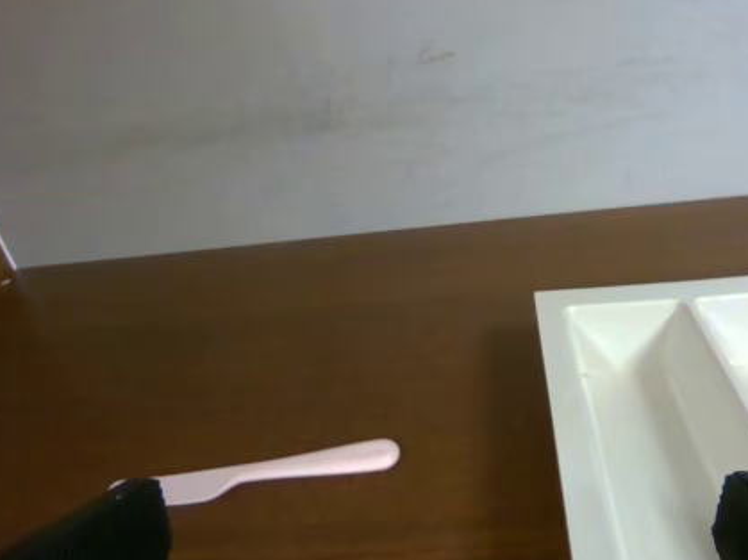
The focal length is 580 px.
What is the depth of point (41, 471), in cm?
35.4
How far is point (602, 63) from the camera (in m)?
0.531
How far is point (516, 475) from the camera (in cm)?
31.0
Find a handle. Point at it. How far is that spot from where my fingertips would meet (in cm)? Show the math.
Where the fingertips would meet: pixel (441, 506), depth: about 9.5 cm
Handle: pixel (366, 457), depth: about 33.2 cm
Ahead = object depth - fingertip depth = 33.2 - 9.5 = 23.7 cm
Right of the fingertips: about -4.5 cm
Down from the fingertips: about 5.6 cm
Distance = sqrt(ahead^2 + right^2 + down^2) = sqrt(23.7^2 + (-4.5)^2 + 5.6^2) = 24.8 cm
